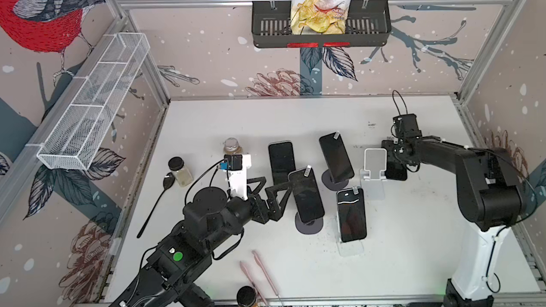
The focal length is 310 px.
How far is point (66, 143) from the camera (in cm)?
70.8
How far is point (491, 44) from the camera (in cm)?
106.6
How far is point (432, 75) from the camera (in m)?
1.215
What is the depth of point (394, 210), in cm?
93.9
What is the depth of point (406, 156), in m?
0.793
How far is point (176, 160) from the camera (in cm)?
93.3
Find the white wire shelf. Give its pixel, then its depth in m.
(92, 114), 0.769 m
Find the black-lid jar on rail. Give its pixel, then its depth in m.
(246, 295), 0.701 m
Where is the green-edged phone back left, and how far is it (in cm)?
(282, 160), 89.7 cm
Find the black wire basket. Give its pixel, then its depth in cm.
(368, 23), 95.9 cm
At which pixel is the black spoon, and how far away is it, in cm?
(168, 180), 99.0 cm
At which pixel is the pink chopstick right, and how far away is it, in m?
(258, 265), 0.823 m
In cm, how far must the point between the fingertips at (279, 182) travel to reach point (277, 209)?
9.5
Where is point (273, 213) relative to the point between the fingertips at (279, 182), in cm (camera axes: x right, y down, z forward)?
-0.8, 4.5, -8.7
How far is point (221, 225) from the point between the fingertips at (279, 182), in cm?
18.8
